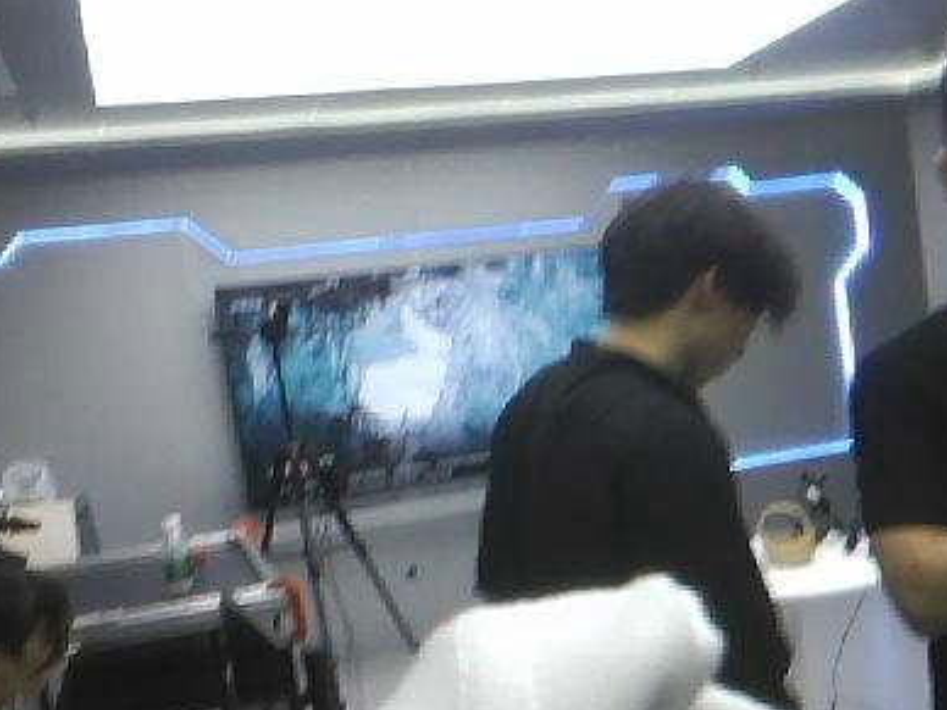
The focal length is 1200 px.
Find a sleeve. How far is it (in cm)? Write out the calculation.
Location: (909, 479)
Edges: (897, 362), (912, 523)
Span in the image = √((912 − 897)² + (523 − 362)²) = 162 px
Actual span ≈ 13.1 cm
Depth = focal length × actual span / span in the image = 1200 × 13.1 / 162 = 97.0 cm
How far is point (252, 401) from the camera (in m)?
3.542
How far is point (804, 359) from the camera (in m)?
4.037
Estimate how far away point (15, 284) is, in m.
3.417
